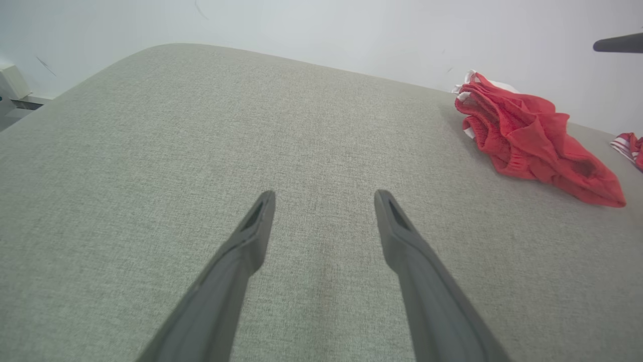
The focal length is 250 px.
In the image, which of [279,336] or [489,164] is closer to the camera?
[279,336]

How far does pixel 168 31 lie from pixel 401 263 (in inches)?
28.82

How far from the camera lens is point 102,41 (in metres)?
0.567

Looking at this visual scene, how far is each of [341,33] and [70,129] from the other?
1.741ft

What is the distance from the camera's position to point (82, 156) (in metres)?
0.202

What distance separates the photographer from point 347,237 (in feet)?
0.621

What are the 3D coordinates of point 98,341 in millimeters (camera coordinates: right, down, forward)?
(-129, 86, 131)

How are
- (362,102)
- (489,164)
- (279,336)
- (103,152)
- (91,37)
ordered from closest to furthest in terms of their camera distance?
(279,336) < (103,152) < (489,164) < (362,102) < (91,37)

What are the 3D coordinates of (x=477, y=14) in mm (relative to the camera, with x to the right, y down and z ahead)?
(336, -385, 505)

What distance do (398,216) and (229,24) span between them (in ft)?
2.113

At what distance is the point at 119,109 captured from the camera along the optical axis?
0.819ft

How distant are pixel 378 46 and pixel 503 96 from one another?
381 millimetres

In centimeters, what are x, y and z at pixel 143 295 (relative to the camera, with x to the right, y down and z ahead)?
(-11.2, 6.5, 14.7)

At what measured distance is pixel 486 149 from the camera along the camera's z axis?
0.860ft

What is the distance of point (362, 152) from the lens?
0.250 m

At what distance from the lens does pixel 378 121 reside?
0.294 metres

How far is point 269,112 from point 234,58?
17.9cm

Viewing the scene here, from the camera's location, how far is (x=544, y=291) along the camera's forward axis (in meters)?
0.188

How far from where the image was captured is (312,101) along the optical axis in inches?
12.00

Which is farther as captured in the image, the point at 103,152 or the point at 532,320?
the point at 103,152

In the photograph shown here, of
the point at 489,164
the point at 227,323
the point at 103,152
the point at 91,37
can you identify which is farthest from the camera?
the point at 91,37

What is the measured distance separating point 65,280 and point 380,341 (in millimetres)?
206
